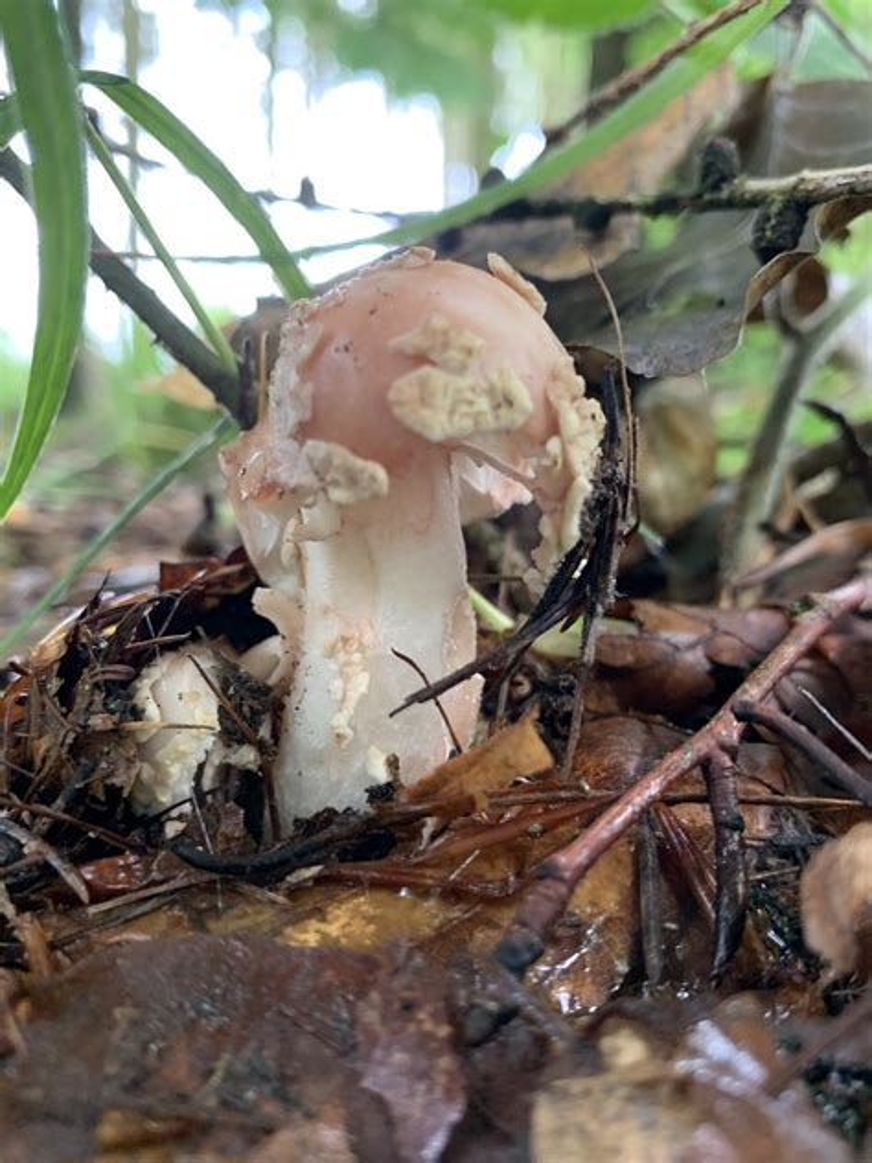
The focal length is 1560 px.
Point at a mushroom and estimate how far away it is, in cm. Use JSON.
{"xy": [394, 503], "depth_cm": 19.1}
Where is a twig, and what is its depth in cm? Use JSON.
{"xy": [727, 862], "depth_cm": 17.5}
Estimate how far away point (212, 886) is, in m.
0.182
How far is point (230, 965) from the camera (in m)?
0.165
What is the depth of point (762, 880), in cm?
18.5
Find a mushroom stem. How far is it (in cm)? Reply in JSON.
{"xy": [361, 641], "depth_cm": 19.8}
